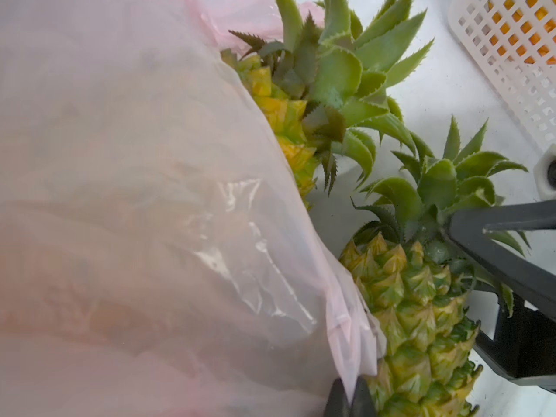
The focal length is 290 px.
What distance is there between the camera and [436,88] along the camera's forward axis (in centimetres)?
23.6

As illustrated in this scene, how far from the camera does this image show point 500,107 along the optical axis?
9.56 inches

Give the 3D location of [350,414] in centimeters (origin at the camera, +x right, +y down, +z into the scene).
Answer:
(1.9, 5.0, 7.2)

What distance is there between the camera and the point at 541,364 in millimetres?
129

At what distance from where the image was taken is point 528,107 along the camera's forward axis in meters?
0.23

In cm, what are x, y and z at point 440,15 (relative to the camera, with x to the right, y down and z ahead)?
(15.0, -16.8, 25.5)

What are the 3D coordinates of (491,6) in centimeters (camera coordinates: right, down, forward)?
(16.8, -15.0, 20.9)

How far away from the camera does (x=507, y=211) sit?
112mm

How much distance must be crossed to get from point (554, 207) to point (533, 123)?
17.8cm

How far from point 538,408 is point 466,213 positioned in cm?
19.8

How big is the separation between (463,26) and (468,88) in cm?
4.7

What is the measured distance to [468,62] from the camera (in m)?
0.25

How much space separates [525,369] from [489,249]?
9.5 centimetres

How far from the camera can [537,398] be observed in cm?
18.7

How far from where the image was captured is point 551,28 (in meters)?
0.18

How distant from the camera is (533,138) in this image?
9.45 inches
